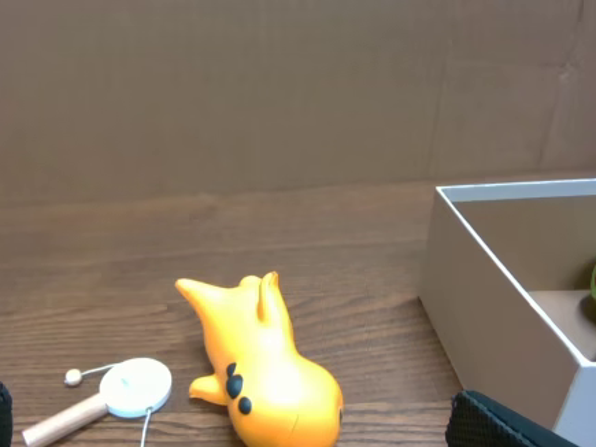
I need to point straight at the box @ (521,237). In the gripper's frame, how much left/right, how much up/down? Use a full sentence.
It's 8.9 in to the right and 2.9 in down in the gripper's frame.
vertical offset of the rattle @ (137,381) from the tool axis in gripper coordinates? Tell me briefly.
Shift 5.9 in down.
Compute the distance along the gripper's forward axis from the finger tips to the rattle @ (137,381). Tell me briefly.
The rattle @ (137,381) is 6.7 in ahead.
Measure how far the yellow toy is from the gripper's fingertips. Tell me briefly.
The gap is 5.8 in.
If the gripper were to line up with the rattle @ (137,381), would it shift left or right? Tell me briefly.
My answer: left.
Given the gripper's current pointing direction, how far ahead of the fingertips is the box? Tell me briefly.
9.7 in in the pointing direction.
